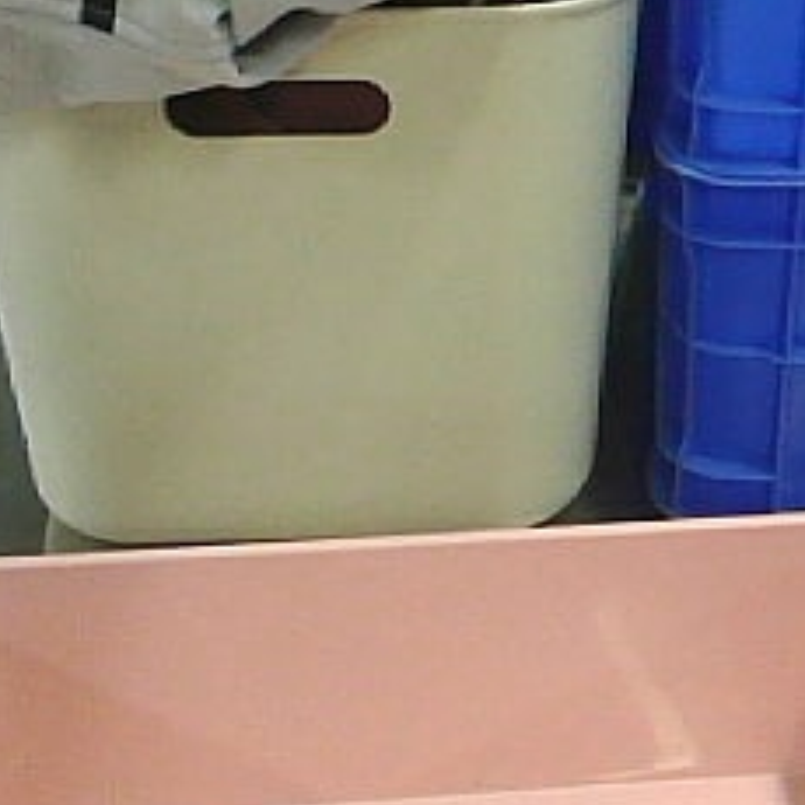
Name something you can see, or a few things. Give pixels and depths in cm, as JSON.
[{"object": "pink plastic bin", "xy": [736, 775], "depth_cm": 57.4}, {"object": "cream plastic basket", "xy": [362, 281], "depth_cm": 62.6}]
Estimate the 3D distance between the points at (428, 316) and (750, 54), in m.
0.152
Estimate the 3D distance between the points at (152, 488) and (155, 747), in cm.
13.2
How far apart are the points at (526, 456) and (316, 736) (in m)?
0.149
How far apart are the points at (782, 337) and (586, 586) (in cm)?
15.1
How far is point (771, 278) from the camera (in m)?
0.640
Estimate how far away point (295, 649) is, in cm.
54.1
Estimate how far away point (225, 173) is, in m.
0.602
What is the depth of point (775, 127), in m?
0.613
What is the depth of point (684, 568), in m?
0.542
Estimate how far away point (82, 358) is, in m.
0.636
